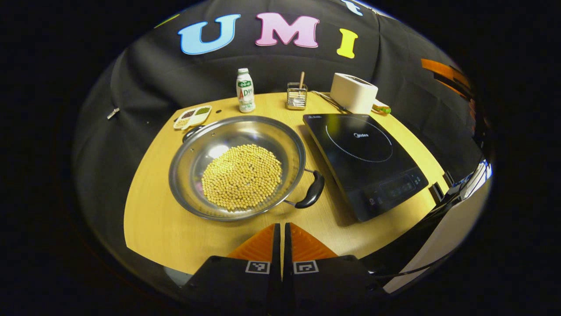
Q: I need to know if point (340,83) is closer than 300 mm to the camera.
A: no
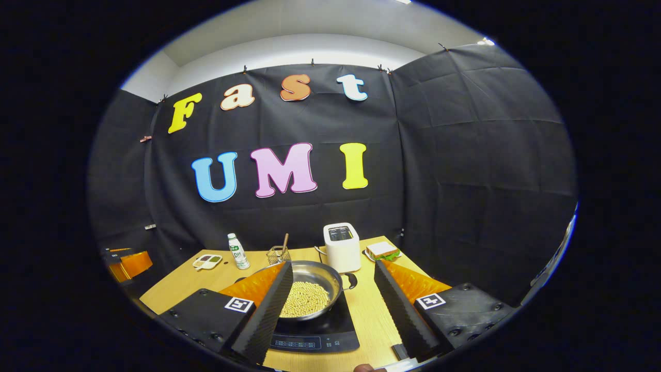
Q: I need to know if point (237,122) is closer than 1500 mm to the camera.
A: yes
